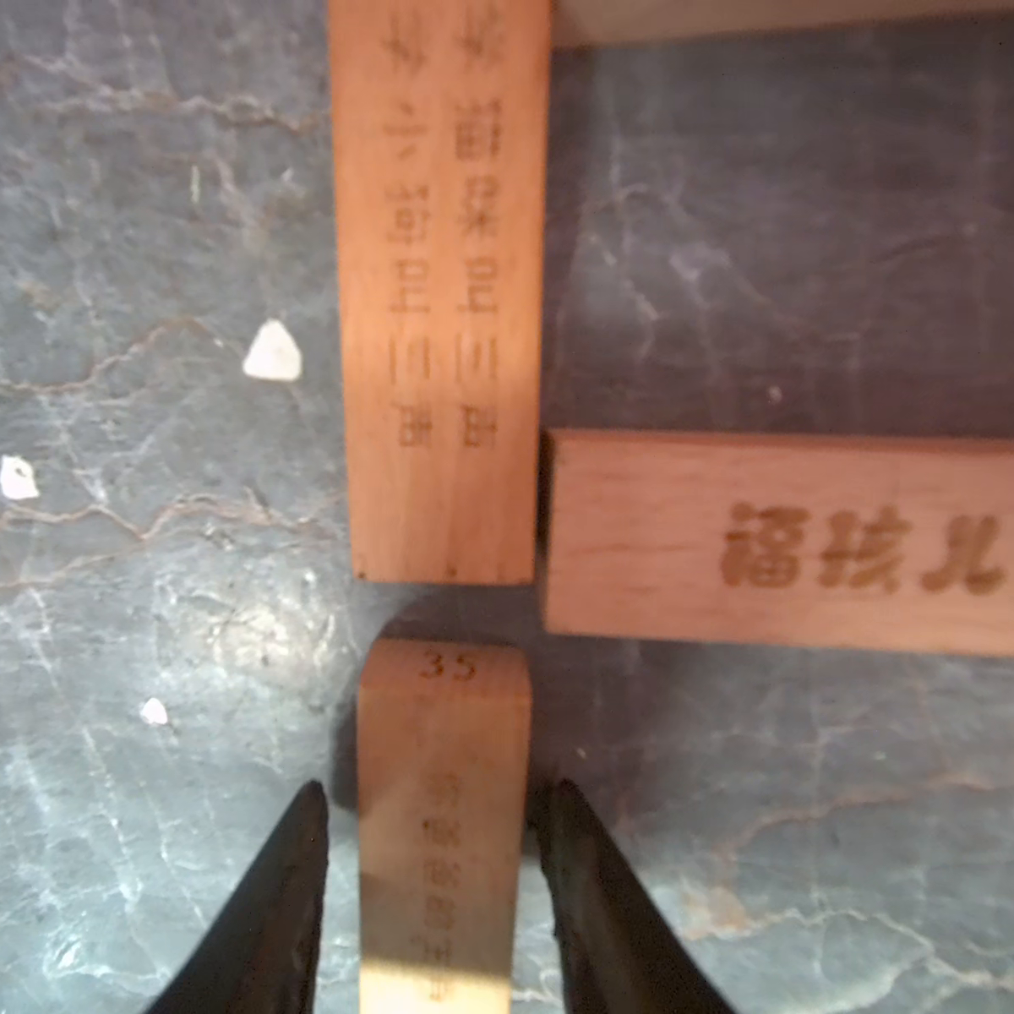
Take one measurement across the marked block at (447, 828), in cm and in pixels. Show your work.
True size: about 2.4 cm
Edge pixels: (359, 826), (523, 831)
Size in the image = sqrt((523 - 359)^2 + (831 - 826)^2) = 164 px
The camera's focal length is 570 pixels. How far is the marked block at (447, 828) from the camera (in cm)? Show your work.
Distance from the camera = focal length * true size / size in the image = 570 * 2.4 / 164 = 8.3 cm
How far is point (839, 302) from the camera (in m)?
0.08
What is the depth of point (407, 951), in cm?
8.8
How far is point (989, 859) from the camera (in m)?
0.10
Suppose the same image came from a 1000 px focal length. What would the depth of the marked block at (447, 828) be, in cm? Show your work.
Distance from the camera = focal length * true size / size in the image = 1000 * 2.4 / 164 = 14.6 cm
